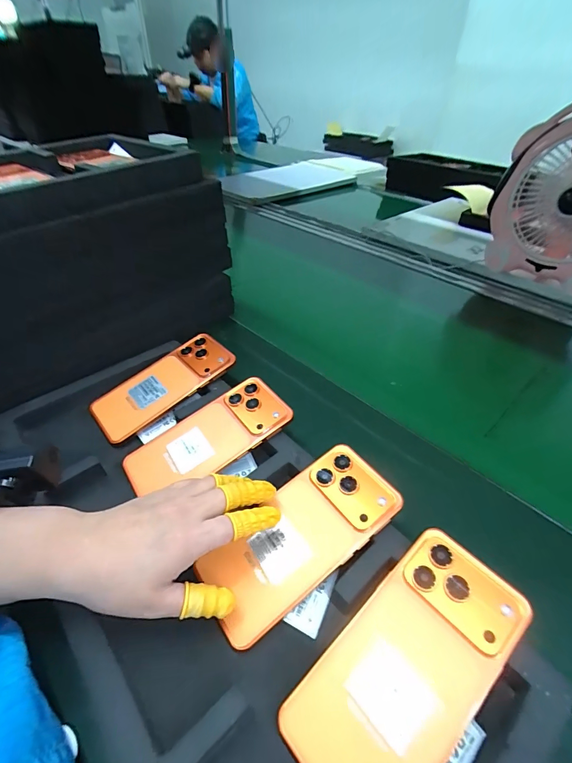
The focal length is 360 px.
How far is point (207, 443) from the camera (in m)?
0.358
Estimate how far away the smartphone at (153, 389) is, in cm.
42.5
